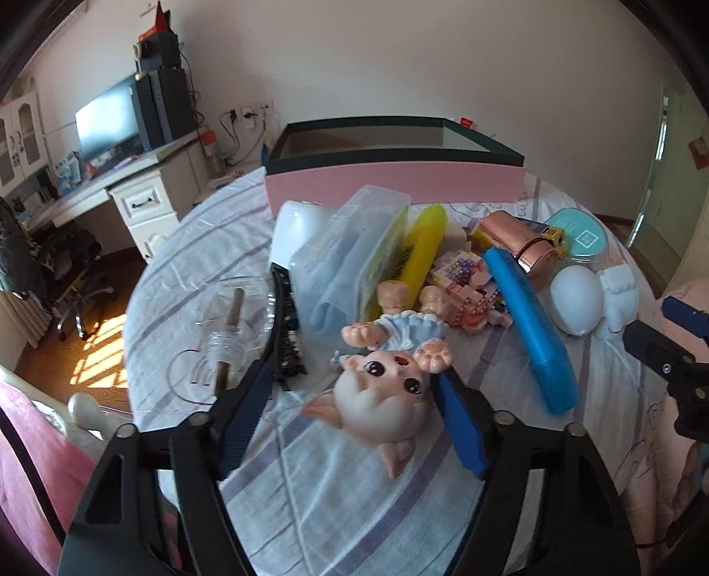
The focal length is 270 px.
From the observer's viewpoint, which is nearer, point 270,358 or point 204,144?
point 270,358

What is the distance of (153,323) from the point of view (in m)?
0.167

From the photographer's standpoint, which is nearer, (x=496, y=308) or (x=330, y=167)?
(x=496, y=308)

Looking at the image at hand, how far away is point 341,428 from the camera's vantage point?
0.093m

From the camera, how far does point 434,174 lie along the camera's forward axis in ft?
0.824

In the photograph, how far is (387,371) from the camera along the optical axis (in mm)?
98

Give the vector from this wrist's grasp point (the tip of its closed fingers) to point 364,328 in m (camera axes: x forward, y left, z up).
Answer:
(-0.016, -0.007, 0.020)

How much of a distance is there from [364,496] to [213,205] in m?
0.334

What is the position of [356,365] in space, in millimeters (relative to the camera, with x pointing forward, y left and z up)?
(103, -3, -29)

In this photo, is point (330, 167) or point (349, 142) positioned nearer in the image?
point (330, 167)

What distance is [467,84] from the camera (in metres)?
1.060

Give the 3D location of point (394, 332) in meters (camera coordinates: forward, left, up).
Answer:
(0.115, -0.020, -0.017)

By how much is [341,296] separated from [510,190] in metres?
0.268

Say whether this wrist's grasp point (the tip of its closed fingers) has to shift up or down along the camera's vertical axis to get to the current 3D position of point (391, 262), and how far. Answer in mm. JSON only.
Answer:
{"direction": "up", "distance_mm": 52}

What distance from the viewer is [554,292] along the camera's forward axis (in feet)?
0.449

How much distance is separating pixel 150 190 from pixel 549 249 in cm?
118.0

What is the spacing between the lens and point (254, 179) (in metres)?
0.355

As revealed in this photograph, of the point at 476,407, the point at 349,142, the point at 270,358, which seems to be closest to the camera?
the point at 476,407

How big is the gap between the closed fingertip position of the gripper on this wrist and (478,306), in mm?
82

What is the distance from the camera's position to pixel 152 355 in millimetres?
147

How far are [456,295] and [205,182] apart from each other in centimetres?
135.5

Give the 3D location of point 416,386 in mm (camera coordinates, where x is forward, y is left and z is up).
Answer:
(95, -25, -35)

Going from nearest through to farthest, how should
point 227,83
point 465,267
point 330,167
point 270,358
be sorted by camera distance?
point 270,358 < point 465,267 < point 330,167 < point 227,83

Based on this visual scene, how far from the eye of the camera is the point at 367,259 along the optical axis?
0.431 ft

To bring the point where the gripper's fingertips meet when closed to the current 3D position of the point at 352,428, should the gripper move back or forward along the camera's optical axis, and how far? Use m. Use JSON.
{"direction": "back", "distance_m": 0.041}

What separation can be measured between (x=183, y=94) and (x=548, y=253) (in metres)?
1.474

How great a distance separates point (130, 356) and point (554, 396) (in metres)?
0.267
